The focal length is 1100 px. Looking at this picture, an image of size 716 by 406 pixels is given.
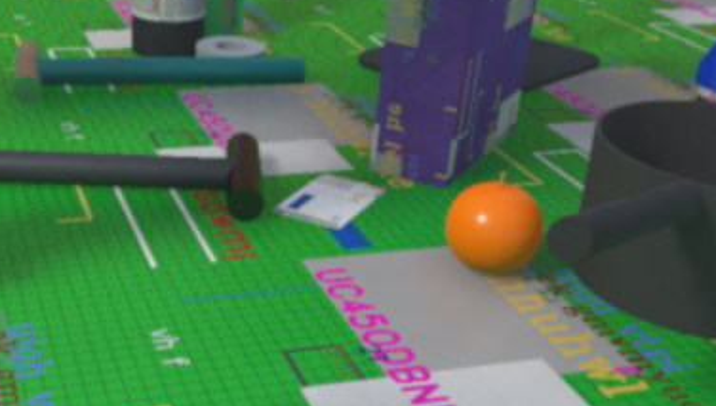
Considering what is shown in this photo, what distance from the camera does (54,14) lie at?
1247 mm

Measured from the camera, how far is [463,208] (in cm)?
72.2

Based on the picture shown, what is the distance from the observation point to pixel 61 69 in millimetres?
1005

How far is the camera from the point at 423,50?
839 mm

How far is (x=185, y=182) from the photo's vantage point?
0.810 metres

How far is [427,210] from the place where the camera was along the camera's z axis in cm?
82.9
